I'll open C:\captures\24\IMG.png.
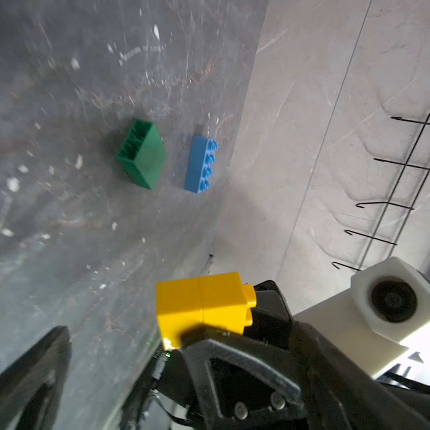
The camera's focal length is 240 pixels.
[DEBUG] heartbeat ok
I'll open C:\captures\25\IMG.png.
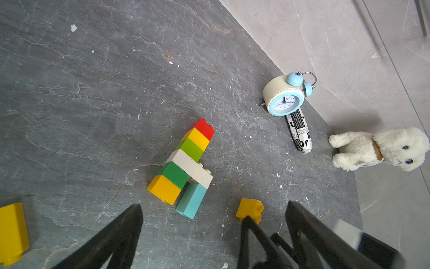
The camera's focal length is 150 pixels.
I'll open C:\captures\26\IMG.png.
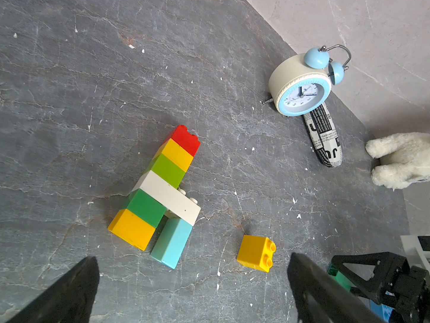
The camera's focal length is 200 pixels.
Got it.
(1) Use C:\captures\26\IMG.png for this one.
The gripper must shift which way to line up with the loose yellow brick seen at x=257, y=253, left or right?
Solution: right
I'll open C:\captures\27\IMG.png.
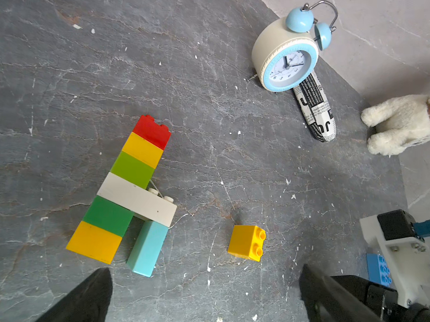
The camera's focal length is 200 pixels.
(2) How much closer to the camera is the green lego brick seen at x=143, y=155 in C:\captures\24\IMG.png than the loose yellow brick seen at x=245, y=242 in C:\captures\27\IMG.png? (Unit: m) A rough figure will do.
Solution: 0.05 m
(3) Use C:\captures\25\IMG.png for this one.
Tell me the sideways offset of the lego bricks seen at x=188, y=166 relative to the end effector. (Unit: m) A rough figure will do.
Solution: left: 0.04 m
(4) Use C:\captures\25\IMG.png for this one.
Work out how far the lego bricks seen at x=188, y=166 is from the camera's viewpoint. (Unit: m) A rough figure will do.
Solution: 0.20 m
